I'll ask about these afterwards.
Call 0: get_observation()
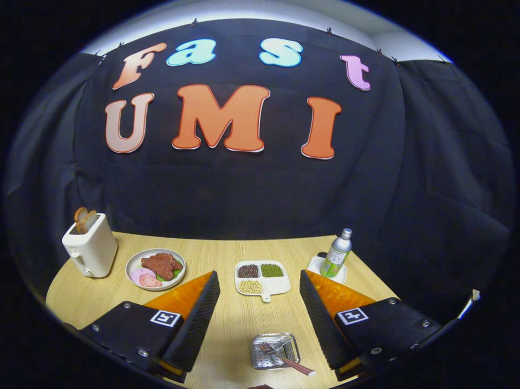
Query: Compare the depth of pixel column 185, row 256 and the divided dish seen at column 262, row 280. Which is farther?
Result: pixel column 185, row 256
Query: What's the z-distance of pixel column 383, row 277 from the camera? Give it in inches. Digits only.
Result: 28.1
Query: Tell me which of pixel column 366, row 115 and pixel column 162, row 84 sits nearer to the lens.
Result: pixel column 162, row 84
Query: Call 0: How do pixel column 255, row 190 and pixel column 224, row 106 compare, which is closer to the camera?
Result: pixel column 224, row 106
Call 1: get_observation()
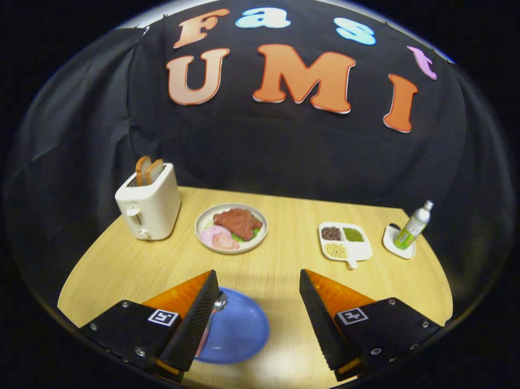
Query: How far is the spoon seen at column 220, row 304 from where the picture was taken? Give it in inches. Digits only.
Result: 10.5
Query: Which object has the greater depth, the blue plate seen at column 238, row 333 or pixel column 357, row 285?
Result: pixel column 357, row 285
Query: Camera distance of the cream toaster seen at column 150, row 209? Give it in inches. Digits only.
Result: 14.4
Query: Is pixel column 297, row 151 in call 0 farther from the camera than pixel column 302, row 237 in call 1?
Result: Yes.
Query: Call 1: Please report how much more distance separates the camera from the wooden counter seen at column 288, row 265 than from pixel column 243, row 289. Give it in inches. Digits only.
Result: 2.5
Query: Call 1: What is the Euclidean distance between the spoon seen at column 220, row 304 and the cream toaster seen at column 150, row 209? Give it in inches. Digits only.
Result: 11.5
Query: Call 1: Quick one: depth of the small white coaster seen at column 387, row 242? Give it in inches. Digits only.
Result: 16.7
